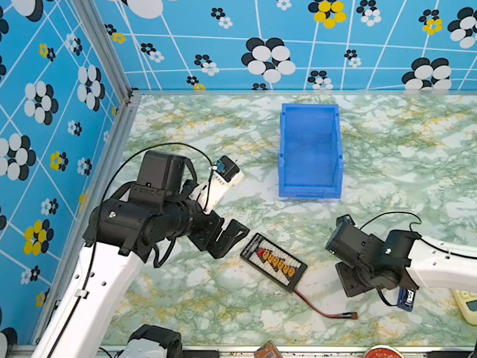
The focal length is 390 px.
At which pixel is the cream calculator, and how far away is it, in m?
(476, 307), 0.801 m
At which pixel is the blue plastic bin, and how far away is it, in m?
(311, 147), 1.095 m
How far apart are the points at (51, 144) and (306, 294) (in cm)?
66.9
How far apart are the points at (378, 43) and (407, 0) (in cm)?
14.6
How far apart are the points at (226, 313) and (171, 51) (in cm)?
72.8
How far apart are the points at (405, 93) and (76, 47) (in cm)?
95.2
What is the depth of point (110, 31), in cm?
109.3
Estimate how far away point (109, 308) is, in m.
0.45
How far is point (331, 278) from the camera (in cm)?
87.1
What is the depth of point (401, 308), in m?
0.82
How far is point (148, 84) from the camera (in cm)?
124.8
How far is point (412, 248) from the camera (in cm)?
58.9
